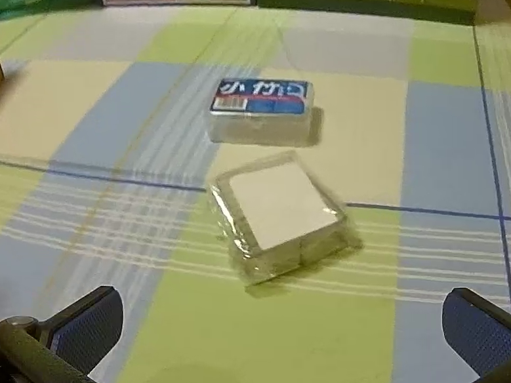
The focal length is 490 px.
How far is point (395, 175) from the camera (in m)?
0.366
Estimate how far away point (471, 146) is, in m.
0.389
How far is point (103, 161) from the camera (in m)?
0.390
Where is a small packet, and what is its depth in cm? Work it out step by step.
Pixel: (278, 218)
Edge pixels: (224, 234), (330, 194)
Span in pixels = sqrt((330 - 224)^2 + (234 - 194)^2) = 113 px
Actual span ≈ 7.3 cm
Distance from the camera = focal length * actual span / span in pixels = 490 * 7.3 / 113 = 31.7 cm
